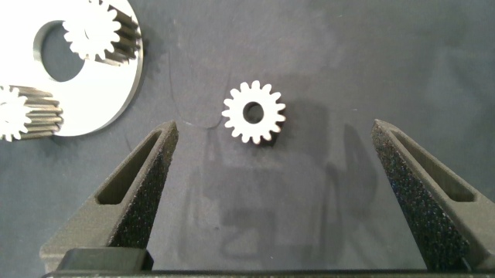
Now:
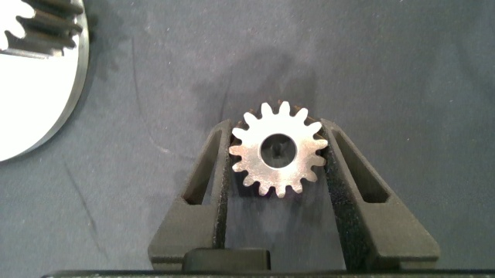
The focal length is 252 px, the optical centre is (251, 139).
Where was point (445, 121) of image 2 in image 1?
[380, 95]
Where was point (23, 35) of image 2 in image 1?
[113, 51]
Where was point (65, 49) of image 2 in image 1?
[130, 59]
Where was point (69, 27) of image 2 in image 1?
[133, 46]
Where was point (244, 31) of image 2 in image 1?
[238, 42]
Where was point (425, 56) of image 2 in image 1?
[360, 51]
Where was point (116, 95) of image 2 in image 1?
[158, 88]
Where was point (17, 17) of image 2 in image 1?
[111, 41]
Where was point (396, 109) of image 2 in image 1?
[344, 88]
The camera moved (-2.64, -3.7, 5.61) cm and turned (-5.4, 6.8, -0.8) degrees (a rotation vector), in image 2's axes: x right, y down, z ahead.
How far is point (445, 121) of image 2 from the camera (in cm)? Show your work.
In image 1: (380, 95)
Lens distortion: small
Without the rotation = (380, 95) rotated by (5.4, -6.8, 0.8) degrees = (347, 75)
Disparity in x = 347 - 445 = -98 px
Pixels from centre = 347 - 251 = 96 px
Depth = (focal length * move right - pixels from centre * move ahead) / disparity = (252 * (-2.64) - 96 * 5.61) / (-98) = (-665.28 - 538.56) / (-98) = -1203.84 / (-98) = 12.3 cm
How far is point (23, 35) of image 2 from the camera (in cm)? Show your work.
In image 1: (113, 51)
Lens distortion: small
Without the rotation = (113, 51) rotated by (5.4, -6.8, 0.8) degrees = (66, 13)
Disparity in x = 66 - 23 = 43 px
Pixels from centre = 66 - 251 = -185 px
Depth = (focal length * move right - pixels from centre * move ahead) / disparity = (252 * (-2.64) - (-185) * 5.61) / 43 = (-665.28 - (-1037.85)) / 43 = 372.57 / 43 = 8.7 cm
